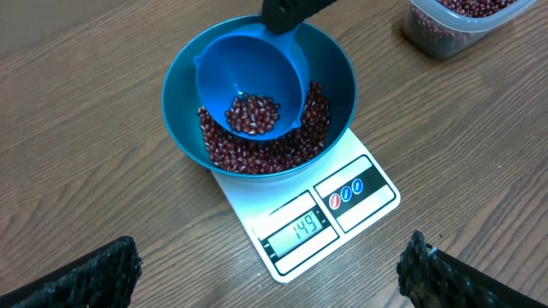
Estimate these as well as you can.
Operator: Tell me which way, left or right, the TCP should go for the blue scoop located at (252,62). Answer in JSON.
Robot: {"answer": "left"}
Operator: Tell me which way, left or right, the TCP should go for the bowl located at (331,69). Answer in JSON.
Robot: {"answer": "right"}
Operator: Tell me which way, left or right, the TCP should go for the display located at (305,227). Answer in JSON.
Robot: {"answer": "right"}
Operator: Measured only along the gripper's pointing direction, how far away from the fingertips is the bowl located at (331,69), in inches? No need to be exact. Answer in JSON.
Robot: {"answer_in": 8}
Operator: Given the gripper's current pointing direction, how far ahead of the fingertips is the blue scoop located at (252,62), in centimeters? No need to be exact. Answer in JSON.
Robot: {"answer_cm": 14}
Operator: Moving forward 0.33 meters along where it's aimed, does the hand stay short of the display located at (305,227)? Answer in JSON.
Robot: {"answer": false}
